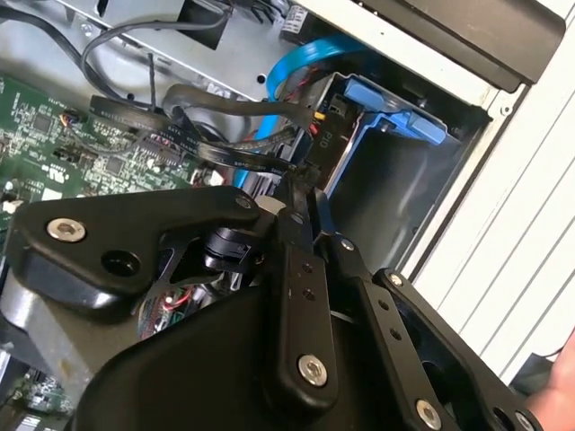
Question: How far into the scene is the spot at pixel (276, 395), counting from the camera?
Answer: About 6.2 centimetres from the camera.

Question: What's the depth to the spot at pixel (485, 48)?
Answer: It's about 13.8 centimetres away.

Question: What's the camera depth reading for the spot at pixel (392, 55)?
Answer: Looks like 13.7 centimetres.

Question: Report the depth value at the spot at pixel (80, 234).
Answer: Estimated at 7.1 centimetres.

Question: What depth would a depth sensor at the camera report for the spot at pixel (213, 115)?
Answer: About 29.0 centimetres.

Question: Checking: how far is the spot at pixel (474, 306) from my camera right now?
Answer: That's 36.6 centimetres.

